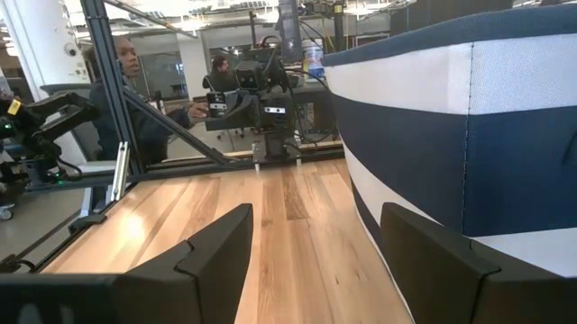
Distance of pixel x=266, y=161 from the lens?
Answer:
75.8 centimetres.
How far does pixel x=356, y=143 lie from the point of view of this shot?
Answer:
27.0 centimetres.
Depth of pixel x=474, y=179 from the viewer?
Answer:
13.9 centimetres.
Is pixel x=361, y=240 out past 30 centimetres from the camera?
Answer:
Yes.
